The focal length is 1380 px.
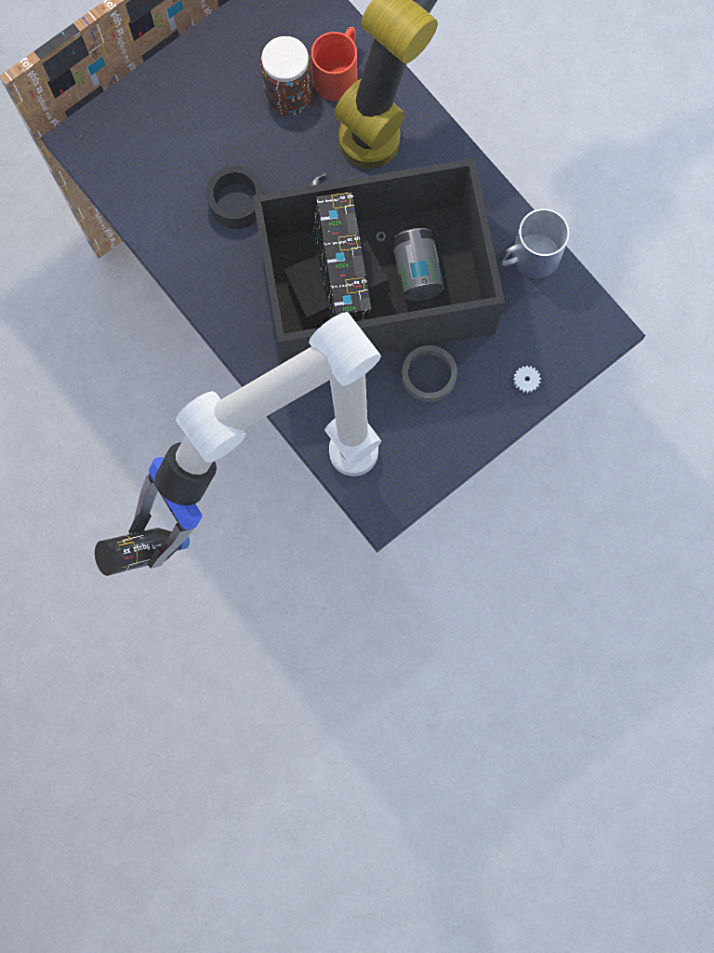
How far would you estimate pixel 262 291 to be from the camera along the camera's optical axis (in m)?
2.470

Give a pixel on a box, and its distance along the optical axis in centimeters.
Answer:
(341,256), 228.1 centimeters

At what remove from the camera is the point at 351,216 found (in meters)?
2.295

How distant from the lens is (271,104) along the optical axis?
2.520 m

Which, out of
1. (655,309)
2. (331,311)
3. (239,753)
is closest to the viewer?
(331,311)

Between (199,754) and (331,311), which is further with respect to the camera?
(199,754)

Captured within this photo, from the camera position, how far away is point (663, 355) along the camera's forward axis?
306.9cm

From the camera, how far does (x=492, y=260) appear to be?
2.300m

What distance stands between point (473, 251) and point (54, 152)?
2.581 ft

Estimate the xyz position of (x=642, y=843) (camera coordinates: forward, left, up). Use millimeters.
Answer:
(2857, -590, -757)

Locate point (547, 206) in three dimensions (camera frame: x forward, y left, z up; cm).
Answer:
(314.2, -43.1, 61.3)

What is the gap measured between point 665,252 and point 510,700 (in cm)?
106.1

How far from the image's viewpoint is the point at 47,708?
2922 millimetres

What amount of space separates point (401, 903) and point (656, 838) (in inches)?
21.43

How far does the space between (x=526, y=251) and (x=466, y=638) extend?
36.53 inches

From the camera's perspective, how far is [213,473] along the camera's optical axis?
1.895 meters

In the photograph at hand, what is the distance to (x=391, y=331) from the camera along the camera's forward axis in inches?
91.72

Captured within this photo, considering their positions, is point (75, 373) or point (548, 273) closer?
point (548, 273)
